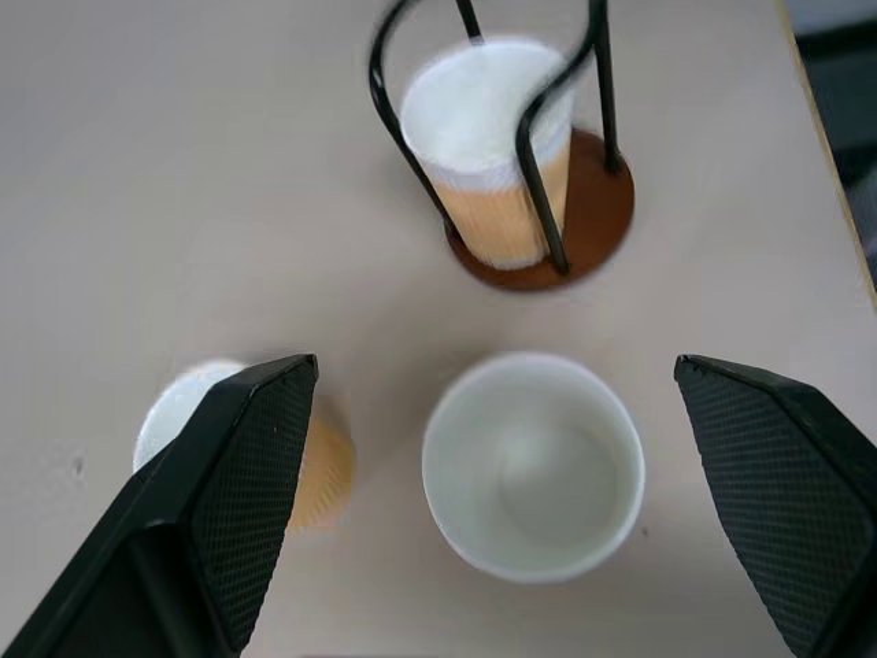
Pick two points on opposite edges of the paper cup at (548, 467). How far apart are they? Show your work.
True size: about 7.5 cm
Edges: (422, 467), (643, 467)
Apparent size = 643 - 422 = 221 px
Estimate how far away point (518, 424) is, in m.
0.251
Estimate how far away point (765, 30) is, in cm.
29.7
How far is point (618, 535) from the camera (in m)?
0.162
